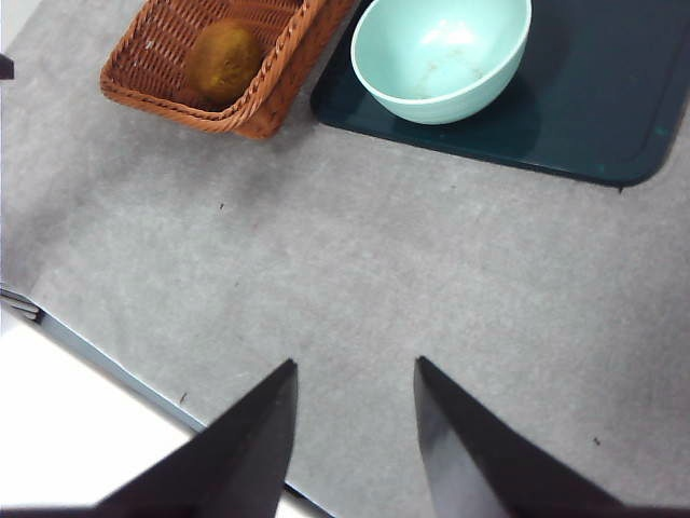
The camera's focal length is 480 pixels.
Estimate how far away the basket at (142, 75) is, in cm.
44.5
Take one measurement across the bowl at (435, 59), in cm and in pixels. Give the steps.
Real span ≈ 11.0 cm
Edges: (352, 62), (519, 62)
Span in pixels = 519 - 352 = 167 px
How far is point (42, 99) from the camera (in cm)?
58.8
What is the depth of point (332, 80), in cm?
42.4
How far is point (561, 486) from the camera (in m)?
0.07
